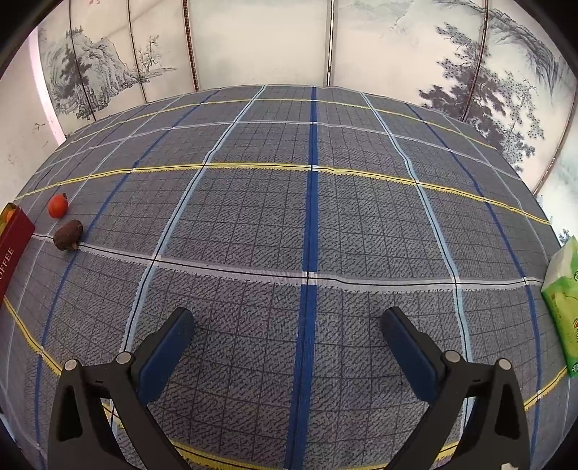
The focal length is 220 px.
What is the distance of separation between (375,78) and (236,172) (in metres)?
0.689

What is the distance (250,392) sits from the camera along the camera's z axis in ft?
0.294

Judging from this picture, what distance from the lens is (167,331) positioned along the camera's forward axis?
0.265 feet

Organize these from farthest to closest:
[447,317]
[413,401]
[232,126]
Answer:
1. [232,126]
2. [447,317]
3. [413,401]

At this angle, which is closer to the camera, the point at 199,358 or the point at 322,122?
the point at 199,358

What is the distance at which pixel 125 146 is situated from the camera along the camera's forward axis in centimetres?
25.4

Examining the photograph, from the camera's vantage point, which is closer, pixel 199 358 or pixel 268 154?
pixel 199 358

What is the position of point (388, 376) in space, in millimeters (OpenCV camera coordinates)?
(52, 67, 92)

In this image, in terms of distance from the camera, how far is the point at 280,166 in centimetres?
19.4

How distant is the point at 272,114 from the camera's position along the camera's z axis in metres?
0.275

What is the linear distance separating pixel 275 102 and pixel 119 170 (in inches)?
10.15

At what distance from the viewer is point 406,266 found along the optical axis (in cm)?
13.1

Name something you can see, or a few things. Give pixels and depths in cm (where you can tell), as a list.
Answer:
- plaid cloth (306, 216): 15.6 cm
- green tissue pack (562, 303)

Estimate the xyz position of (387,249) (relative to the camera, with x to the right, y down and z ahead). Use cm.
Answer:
(6.7, 0.2, 13.9)

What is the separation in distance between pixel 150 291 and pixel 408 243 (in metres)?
0.178

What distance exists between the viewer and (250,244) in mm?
142

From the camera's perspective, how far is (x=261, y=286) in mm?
125

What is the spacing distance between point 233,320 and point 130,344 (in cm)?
6.9
